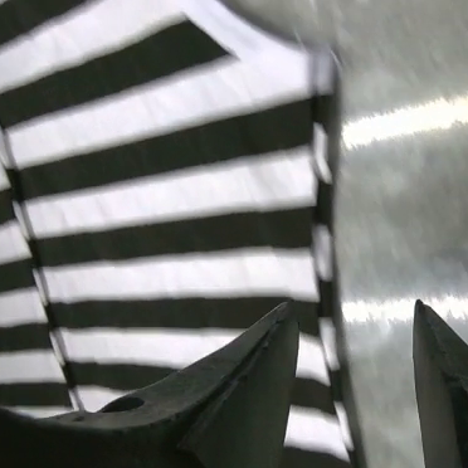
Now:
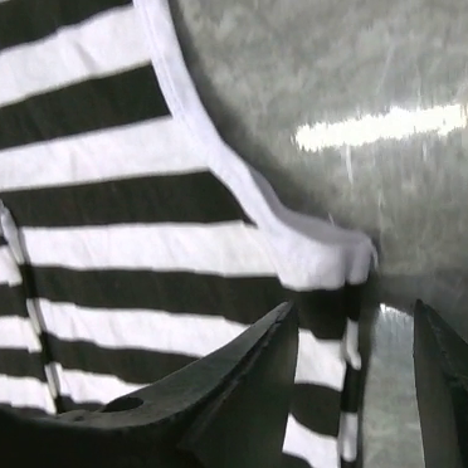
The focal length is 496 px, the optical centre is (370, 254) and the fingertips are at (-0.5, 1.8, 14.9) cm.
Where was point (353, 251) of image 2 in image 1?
[319, 60]
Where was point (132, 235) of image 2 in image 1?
[114, 107]
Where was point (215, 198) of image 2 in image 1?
[192, 46]
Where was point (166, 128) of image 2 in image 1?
out of view
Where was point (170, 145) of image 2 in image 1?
[147, 2]
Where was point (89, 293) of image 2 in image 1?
[77, 177]
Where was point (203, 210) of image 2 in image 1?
[181, 62]
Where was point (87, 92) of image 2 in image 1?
out of view
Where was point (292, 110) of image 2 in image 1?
out of view
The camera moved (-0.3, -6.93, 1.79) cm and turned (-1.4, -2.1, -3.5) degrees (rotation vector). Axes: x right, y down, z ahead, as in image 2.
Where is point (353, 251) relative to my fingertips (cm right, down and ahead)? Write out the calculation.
In image 1: (319, 60)
Lens distortion: small
Corrected for the turn = (319, 60) rotated by (1.4, 2.1, 3.5) degrees = (349, 44)
Parallax in y = 44 − 251 = -207 px
Pixels from centre = 44 − 254 = -210 px
Depth = (focal length × move down − pixels from centre × move ahead) ÷ parallax = (496 × (-6.93) − (-210) × 1.79) ÷ (-207) = (-3437.28 − (-375.9)) ÷ (-207) = -3061.38 ÷ (-207) = 14.8 cm
Right of the camera = (x − centre x) × depth ÷ focal length = (353 − 370) × 14.8 ÷ 496 = -0.5 cm
Down from the camera = (y − centre y) × depth ÷ focal length = (251 − 254) × 14.8 ÷ 496 = -0.1 cm
Offset = (right, down, depth) − fingertips = (-0.5, -0.1, 14.8) − (-0.5, 1.8, 14.9) = (0.0, -1.9, -0.1) cm
Between the fingers? maybe
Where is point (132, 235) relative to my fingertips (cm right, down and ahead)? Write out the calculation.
In image 1: (114, 107)
Lens distortion: small
Corrected for the turn = (114, 107) rotated by (1.4, 2.1, 3.5) degrees = (144, 82)
Parallax in y = 82 − 235 = -153 px
Pixels from centre = 82 − 254 = -172 px
Depth = (focal length × move down − pixels from centre × move ahead) ÷ parallax = (496 × (-6.93) − (-172) × 1.79) ÷ (-153) = (-3437.28 − (-307.88)) ÷ (-153) = -3129.4 ÷ (-153) = 20.5 cm
Right of the camera = (x − centre x) × depth ÷ focal length = (132 − 370) × 20.5 ÷ 496 = -9.8 cm
Down from the camera = (y − centre y) × depth ÷ focal length = (235 − 254) × 20.5 ÷ 496 = -0.8 cm
Offset = (right, down, depth) − fingertips = (-9.8, -0.8, 20.5) − (-0.5, 1.8, 14.9) = (-9.3, -2.6, 5.6) cm
Between the fingers? no
